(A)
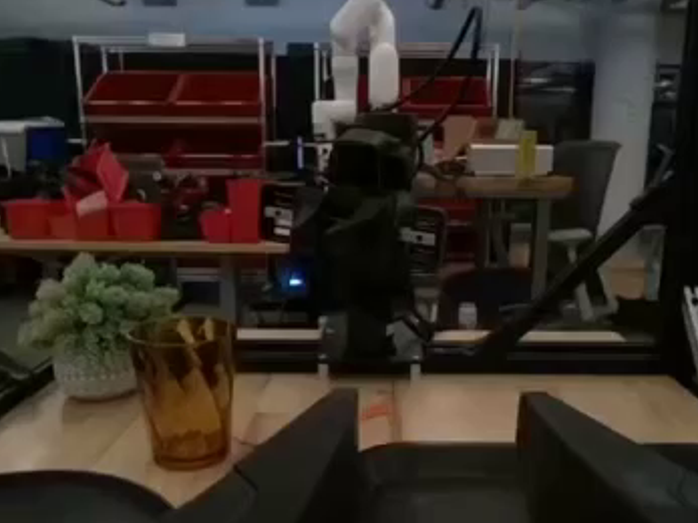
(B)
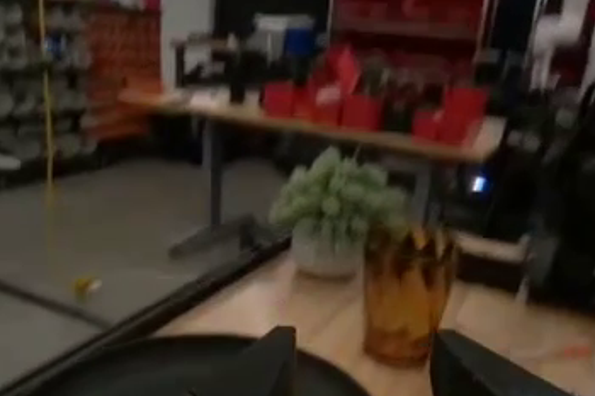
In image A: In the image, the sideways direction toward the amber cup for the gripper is left.
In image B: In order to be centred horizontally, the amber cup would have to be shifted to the left.
